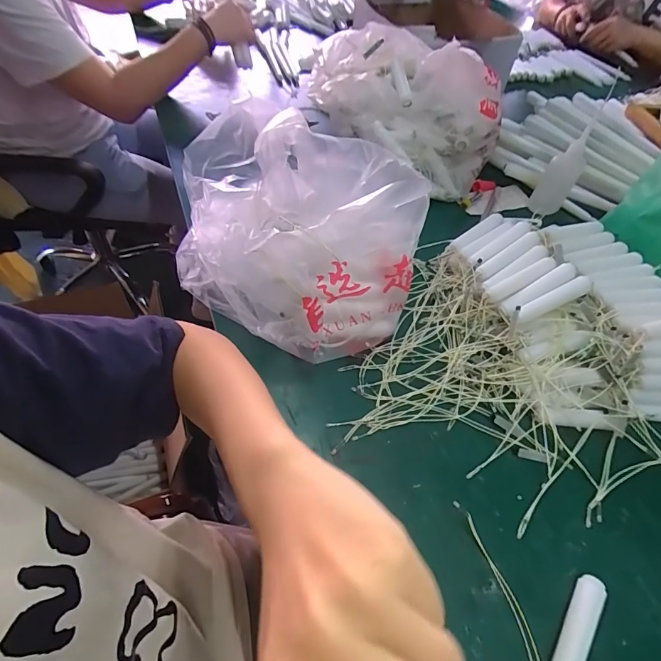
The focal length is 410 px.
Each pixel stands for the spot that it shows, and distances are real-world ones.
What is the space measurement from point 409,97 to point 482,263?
30.2cm

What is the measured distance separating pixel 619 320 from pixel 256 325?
0.388 meters

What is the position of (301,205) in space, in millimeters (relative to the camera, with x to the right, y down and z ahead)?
(-32, -135, 441)

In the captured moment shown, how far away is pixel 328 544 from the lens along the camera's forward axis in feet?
0.516

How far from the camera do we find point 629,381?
1.336ft

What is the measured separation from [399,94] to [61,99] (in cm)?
76.7

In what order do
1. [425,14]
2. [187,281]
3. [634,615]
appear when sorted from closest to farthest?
[634,615], [187,281], [425,14]

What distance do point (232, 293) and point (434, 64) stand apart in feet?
1.472

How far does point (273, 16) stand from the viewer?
1.089m

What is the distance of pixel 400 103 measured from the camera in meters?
0.613

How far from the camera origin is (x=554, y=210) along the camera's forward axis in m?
0.669

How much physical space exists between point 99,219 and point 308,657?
1185mm

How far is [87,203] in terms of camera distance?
103.3 centimetres

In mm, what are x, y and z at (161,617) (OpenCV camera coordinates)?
(-143, 244, 347)

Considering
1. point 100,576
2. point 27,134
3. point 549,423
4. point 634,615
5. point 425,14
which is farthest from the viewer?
point 425,14

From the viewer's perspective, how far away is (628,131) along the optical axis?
81.5 cm

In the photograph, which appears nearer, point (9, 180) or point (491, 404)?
point (491, 404)

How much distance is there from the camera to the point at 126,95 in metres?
0.746

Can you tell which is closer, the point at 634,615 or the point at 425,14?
the point at 634,615

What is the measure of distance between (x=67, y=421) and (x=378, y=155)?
38.5 centimetres

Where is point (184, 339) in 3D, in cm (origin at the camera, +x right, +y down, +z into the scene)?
(-11.5, 0.7, 32.0)

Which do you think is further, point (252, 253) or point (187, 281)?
point (187, 281)

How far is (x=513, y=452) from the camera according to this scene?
0.397 m
